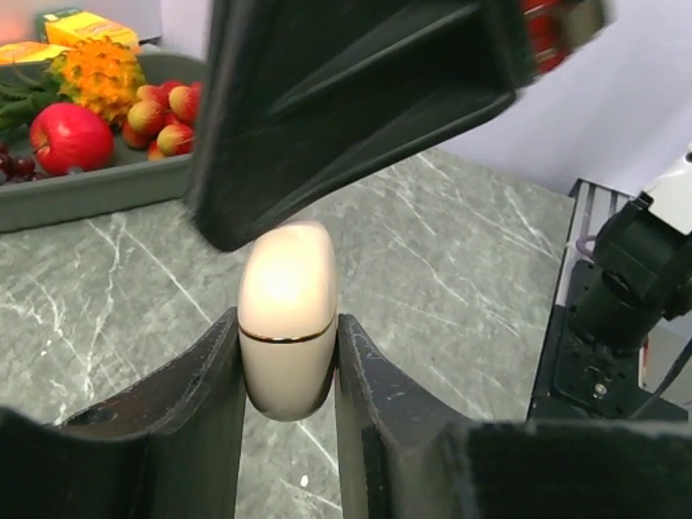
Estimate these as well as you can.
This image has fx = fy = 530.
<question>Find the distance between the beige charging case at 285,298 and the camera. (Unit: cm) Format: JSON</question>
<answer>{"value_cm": 11.5}</answer>
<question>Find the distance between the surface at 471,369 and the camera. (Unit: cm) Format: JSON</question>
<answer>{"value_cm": 46.4}</answer>
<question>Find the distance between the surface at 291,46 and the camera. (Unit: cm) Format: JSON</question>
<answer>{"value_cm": 10.5}</answer>
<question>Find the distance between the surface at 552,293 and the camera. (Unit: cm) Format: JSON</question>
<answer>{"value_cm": 55.8}</answer>
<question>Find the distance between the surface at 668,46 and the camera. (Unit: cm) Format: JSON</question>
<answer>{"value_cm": 60.6}</answer>
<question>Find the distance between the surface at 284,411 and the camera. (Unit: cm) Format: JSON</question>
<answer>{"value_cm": 12.4}</answer>
